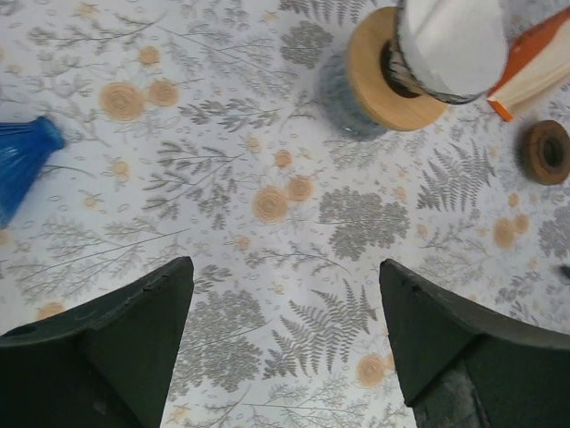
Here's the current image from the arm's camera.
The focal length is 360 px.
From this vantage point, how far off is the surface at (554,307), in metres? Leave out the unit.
0.561
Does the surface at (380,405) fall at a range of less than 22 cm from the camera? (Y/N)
N.
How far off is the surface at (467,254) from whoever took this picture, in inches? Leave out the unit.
19.8
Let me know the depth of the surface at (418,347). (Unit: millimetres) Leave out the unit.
103
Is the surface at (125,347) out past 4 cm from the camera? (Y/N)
Y.
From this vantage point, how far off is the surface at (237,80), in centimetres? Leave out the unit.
39.9
